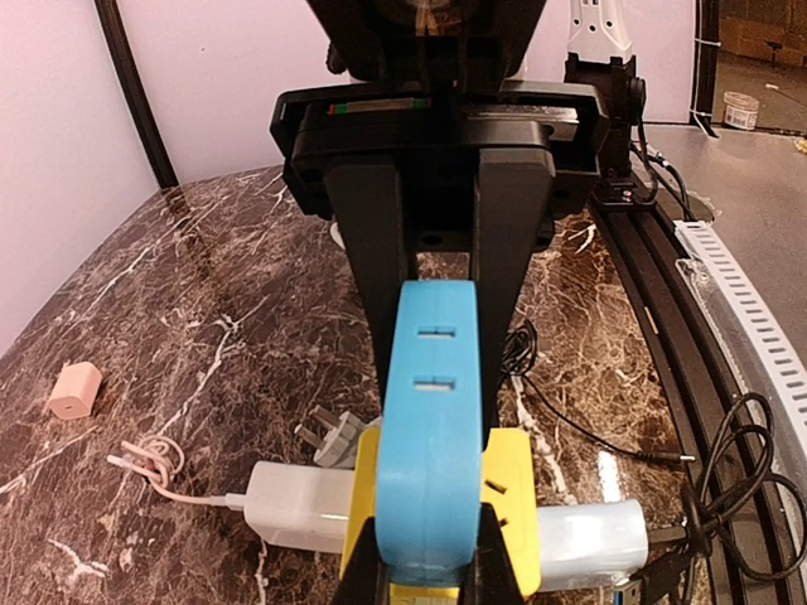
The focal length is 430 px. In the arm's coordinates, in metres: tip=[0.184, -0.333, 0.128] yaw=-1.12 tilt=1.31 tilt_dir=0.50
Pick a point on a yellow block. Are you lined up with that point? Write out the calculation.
Yellow block: pixel (508, 479)
Going straight down, the gripper lands at: (403, 533)
Gap right in the picture ≈ 0.030 m
Gap up in the picture ≈ 0.025 m
Picture right, in the arm's axes = (cos(yaw), sin(yaw)) = (cos(-1.12), sin(-1.12)) = (0.436, -0.900)
Picture up, in the arm's axes = (-sin(yaw), cos(yaw)) = (0.900, 0.436)
Move = gap right × picture right + gap up × picture up = 0.030 × (0.436, -0.900) + 0.025 × (0.900, 0.436) = (0.036, -0.016) m
Goal = tip + move = (0.184, -0.333) + (0.036, -0.016) = (0.220, -0.349) m
Length of the move = √(0.036² + (-0.016)²) = 0.039 m
Lined up (within 0.02 m)? 0.039 ≥ 0.02, so no
